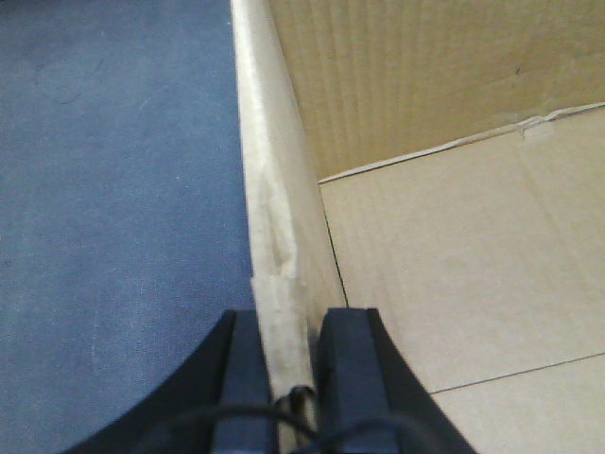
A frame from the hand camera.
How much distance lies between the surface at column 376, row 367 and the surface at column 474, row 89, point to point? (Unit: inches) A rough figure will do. 10 inches
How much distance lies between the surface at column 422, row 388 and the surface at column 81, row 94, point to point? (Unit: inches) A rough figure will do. 21 inches
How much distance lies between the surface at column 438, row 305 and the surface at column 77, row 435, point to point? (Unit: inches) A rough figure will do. 10 inches
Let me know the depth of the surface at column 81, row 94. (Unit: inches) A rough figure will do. 21 inches
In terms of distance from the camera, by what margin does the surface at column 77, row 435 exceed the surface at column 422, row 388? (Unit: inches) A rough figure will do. 10 inches
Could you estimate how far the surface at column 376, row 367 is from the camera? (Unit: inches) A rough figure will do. 3 inches
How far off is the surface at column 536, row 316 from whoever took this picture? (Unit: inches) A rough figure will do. 11 inches
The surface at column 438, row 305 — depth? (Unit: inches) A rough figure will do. 11 inches
